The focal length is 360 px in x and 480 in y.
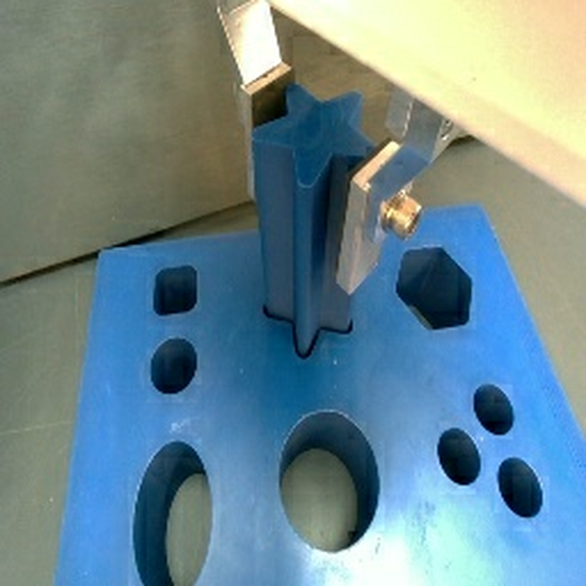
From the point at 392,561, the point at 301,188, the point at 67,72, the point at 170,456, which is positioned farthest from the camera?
the point at 67,72

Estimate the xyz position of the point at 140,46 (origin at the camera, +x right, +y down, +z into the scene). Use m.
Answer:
(-0.096, -0.123, 0.234)

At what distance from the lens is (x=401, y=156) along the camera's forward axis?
0.339 feet

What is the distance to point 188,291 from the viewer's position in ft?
0.68

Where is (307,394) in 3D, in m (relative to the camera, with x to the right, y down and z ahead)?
(0.010, 0.034, 0.165)

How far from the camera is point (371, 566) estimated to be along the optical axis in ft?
0.45

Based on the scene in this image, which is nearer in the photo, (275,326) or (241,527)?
(241,527)

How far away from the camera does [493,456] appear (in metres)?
0.15

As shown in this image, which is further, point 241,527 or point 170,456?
point 170,456

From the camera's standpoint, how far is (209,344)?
177 mm

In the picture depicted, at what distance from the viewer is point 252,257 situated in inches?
7.89

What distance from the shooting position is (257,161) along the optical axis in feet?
0.41

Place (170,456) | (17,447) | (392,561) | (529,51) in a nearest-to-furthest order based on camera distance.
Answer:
1. (529,51)
2. (392,561)
3. (170,456)
4. (17,447)

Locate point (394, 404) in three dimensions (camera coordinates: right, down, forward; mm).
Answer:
(49, 36, 160)

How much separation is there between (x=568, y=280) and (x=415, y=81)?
258 millimetres

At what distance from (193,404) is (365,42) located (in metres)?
0.13

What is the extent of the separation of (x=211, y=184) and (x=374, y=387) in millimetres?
167

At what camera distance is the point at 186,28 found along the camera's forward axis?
0.24 meters

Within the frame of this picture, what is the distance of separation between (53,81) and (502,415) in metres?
0.30

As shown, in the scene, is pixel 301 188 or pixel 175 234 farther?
pixel 175 234

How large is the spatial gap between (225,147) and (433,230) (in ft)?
0.49

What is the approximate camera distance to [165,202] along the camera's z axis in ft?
0.85

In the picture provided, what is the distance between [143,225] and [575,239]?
1.074 feet
